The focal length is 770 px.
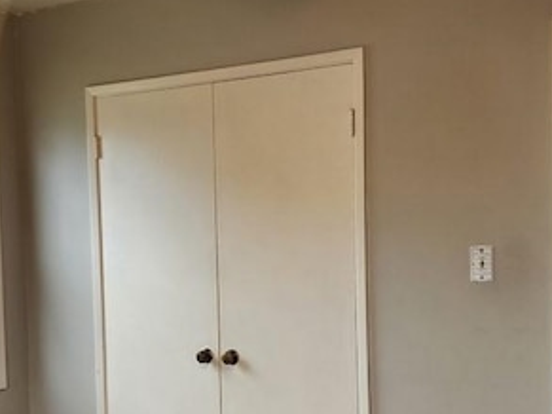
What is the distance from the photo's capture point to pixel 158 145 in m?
3.29

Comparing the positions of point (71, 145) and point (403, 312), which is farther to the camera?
point (71, 145)

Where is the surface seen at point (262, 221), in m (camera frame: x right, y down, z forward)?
(-0.05, 0.06, 3.05)

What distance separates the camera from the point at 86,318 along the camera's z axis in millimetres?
3420

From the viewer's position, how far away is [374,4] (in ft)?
9.39

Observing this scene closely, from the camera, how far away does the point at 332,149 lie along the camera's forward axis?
9.57 feet

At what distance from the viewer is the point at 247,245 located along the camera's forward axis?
3077 millimetres

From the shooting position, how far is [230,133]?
3125 mm

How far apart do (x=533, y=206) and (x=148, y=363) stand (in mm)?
1718

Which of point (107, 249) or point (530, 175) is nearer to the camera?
point (530, 175)

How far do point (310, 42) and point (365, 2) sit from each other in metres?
0.25

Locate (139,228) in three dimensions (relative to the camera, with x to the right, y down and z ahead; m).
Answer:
(-0.60, 0.10, 3.33)

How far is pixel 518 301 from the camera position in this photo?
8.51 feet

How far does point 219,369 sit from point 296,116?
3.53 feet

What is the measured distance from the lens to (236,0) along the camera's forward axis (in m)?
3.12

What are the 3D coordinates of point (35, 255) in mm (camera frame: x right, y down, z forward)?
(-1133, 228, 3546)

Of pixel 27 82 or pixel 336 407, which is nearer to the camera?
pixel 336 407

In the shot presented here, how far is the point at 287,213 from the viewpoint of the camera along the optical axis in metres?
3.00

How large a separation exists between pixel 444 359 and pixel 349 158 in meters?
0.81

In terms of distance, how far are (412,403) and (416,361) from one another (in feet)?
0.51

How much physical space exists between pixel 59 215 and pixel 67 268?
0.25m
